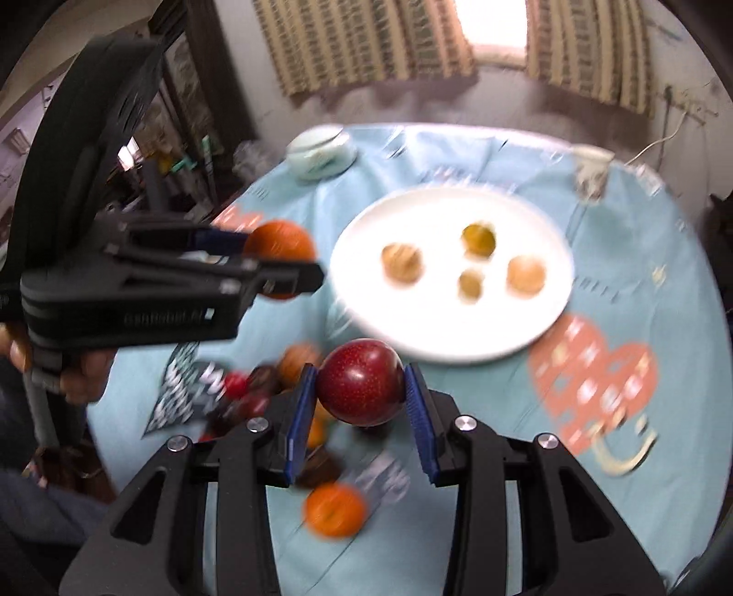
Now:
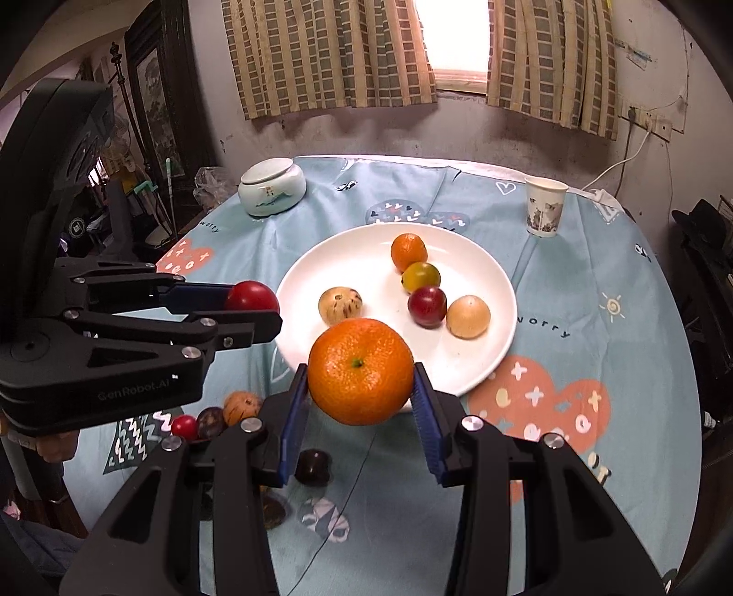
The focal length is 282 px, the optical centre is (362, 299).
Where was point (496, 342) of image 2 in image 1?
[553, 299]
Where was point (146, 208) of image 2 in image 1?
[184, 188]
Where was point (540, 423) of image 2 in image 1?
[595, 381]
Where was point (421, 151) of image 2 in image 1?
[465, 123]
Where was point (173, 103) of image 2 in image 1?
[207, 83]
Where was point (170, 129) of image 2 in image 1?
[206, 108]
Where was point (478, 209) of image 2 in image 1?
[527, 176]
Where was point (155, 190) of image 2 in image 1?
[194, 168]
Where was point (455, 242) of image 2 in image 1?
[510, 205]
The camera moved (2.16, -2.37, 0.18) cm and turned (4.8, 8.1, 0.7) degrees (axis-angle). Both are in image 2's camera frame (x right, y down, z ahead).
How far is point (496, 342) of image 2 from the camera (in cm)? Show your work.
Match in image 1: (553, 299)
Lens distortion: too large to triangulate
Depth by eye ≈ 24.1 cm
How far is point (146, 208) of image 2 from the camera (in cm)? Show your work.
Match in image 1: (184, 188)
Lens distortion: too large to triangulate
Depth by eye ≈ 215.5 cm
